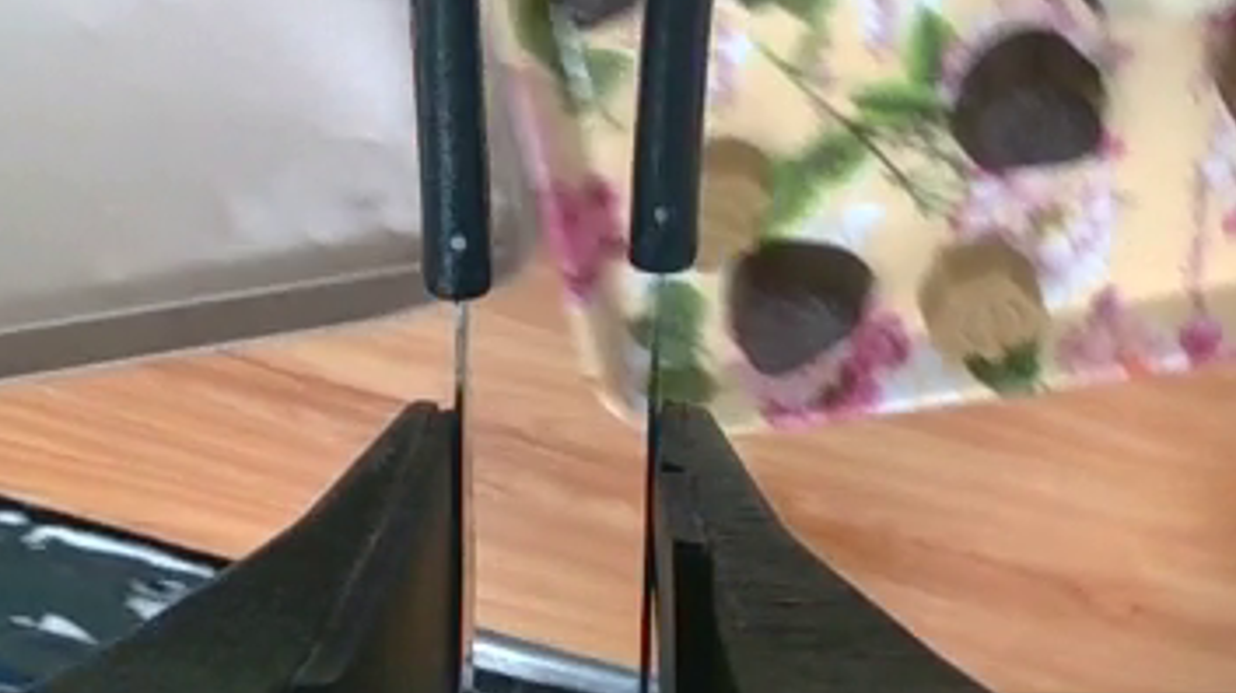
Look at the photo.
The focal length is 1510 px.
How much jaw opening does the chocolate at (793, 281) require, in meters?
Probably around 0.034 meters.

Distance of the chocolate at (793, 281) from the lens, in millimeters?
It's about 337 millimeters away.

